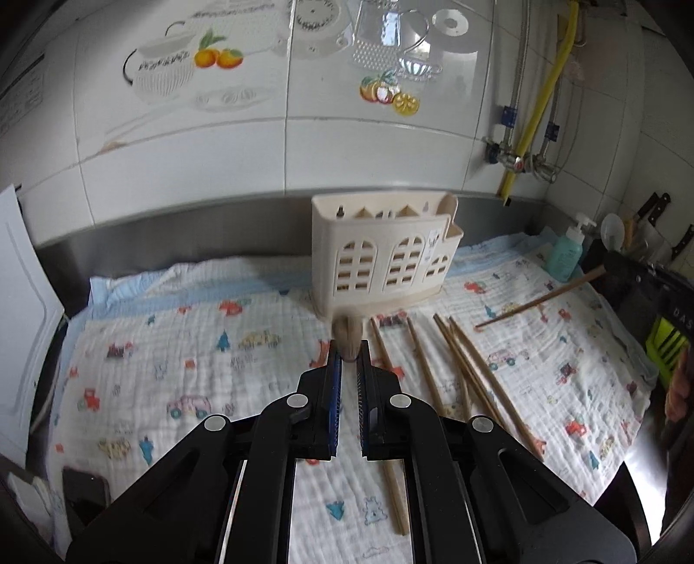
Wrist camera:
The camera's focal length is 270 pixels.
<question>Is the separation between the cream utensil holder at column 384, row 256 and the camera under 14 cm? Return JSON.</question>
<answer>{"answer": false}</answer>
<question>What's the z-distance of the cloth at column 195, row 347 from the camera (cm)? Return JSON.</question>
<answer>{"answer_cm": 27.4}</answer>
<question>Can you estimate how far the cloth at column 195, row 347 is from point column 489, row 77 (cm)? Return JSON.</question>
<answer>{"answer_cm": 62.0}</answer>
